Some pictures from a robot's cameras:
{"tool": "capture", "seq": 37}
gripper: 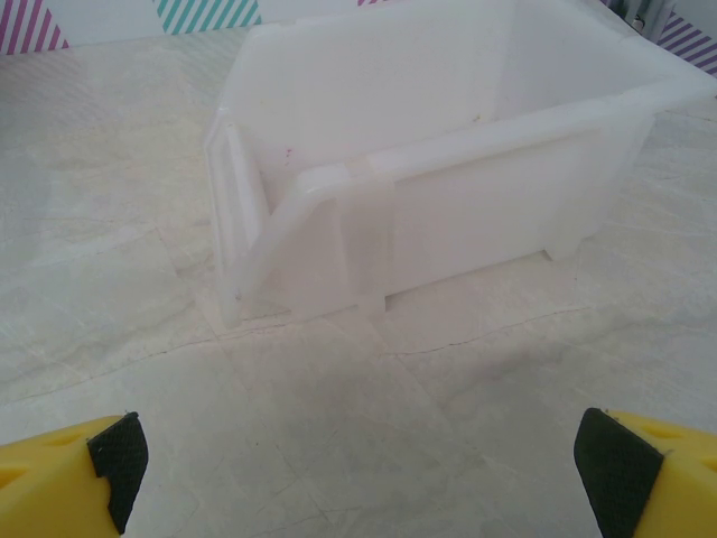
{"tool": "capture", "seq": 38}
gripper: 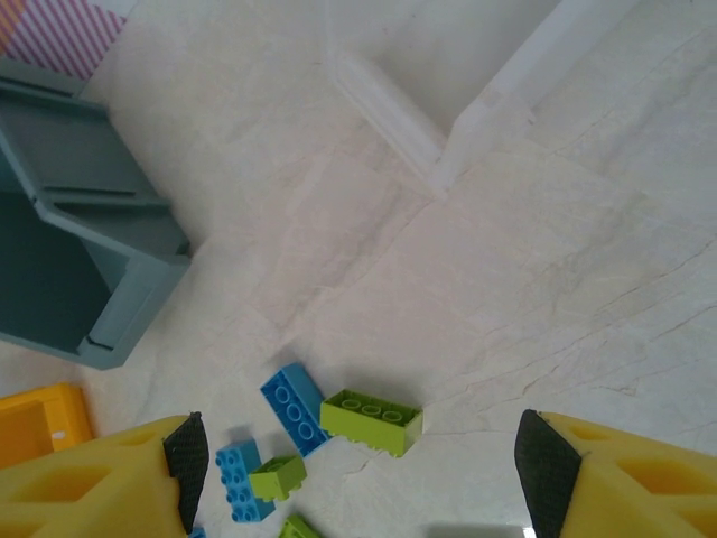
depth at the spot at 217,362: 40cm.
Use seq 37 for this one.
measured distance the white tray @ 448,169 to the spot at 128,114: 27cm.
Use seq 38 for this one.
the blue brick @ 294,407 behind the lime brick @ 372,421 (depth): 5cm.
